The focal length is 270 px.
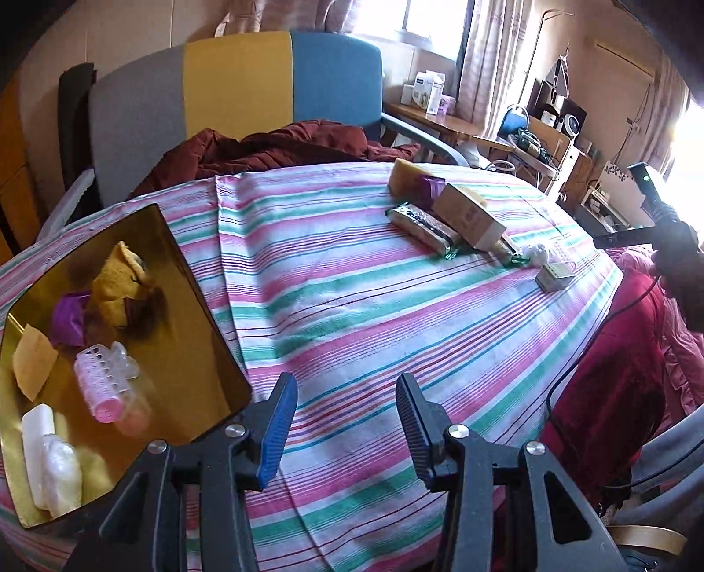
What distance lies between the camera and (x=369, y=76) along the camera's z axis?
0.772 m

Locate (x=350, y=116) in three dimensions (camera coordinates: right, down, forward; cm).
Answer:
(1.8, -74.4, 86.2)

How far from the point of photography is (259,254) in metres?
0.294

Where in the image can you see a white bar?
[37,426]

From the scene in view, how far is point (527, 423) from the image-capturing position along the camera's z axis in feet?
0.623

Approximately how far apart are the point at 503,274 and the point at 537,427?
21.4 cm

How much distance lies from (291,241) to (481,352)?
23.7 cm

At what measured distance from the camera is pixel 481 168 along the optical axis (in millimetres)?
1038

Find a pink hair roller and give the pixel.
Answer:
[100, 386]

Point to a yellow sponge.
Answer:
(31, 365)

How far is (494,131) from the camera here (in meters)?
1.279

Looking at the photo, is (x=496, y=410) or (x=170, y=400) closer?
(x=170, y=400)

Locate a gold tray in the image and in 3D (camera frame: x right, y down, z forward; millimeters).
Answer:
(189,308), at (-151, 1, 231)

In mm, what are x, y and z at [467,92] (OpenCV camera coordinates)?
(723, -1275, 1097)

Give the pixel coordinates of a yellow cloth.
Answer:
(116, 282)

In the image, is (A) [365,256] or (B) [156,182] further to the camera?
(B) [156,182]

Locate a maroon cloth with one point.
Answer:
(273,148)

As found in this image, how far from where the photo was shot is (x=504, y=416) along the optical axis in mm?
194

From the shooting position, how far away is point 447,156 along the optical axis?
724 millimetres

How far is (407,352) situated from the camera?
226 mm

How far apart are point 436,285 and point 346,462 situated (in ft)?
0.681

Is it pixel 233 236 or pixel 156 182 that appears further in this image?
pixel 156 182

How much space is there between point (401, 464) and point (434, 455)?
0.117 m
